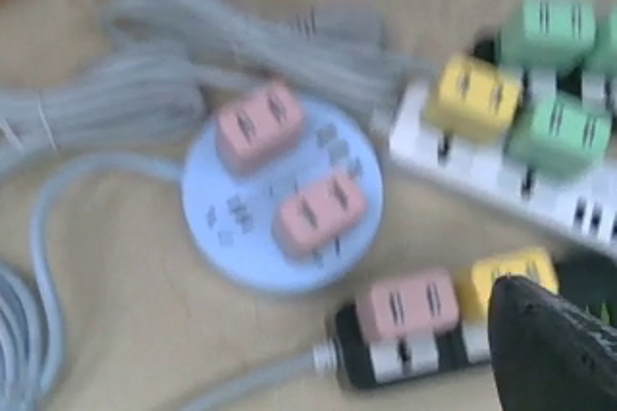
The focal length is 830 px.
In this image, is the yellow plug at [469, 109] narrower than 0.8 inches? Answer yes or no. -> No
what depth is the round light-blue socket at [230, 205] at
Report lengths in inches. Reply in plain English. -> The round light-blue socket at [230, 205] appears at a camera distance of 17.2 inches.
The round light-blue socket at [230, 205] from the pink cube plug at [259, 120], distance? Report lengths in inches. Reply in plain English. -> The segment joining the round light-blue socket at [230, 205] and the pink cube plug at [259, 120] has a length of 2.2 inches.
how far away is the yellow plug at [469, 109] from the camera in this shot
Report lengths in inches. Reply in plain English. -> Looking through the camera, the yellow plug at [469, 109] is about 16.4 inches away.
